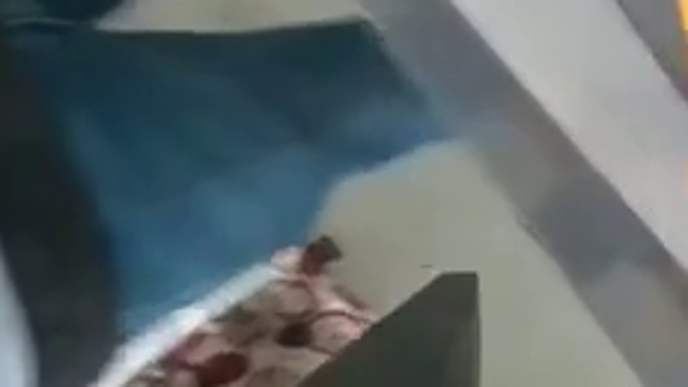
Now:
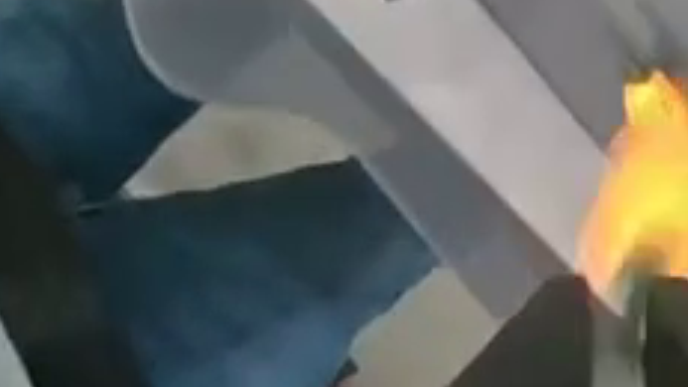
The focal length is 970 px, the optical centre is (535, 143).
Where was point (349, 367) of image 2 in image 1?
[330, 248]
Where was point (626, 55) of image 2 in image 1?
out of view
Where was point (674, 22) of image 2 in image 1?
out of view
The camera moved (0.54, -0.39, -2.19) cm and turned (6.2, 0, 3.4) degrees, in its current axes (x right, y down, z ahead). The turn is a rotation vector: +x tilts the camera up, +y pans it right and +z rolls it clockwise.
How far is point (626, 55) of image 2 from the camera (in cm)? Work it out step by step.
Same point in image 1: out of view, so can't triangulate
Estimated depth ≈ 22.5 cm
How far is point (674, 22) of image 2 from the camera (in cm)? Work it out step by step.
Same point in image 1: out of view, so can't triangulate
Estimated depth ≈ 21.4 cm
